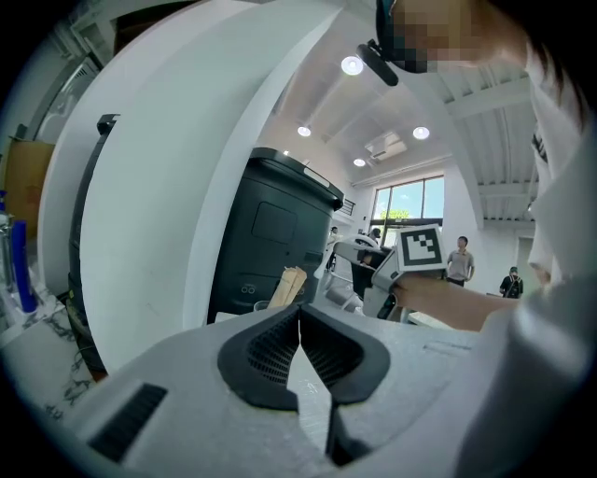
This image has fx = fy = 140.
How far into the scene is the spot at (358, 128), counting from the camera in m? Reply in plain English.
Roughly 4.30 m from the viewpoint.
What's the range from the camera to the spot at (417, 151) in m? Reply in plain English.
Maybe 3.86 m.
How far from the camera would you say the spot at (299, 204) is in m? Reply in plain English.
It's roughly 0.55 m from the lens.
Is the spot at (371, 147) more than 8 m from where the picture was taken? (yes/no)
no
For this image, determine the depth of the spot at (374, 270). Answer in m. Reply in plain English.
0.20 m, roughly.
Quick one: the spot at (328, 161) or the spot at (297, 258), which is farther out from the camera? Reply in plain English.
The more distant is the spot at (328, 161).
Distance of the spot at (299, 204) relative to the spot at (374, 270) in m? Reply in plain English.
About 0.41 m, straight-line.
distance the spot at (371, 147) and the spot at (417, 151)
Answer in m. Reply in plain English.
It comes to 1.79 m.
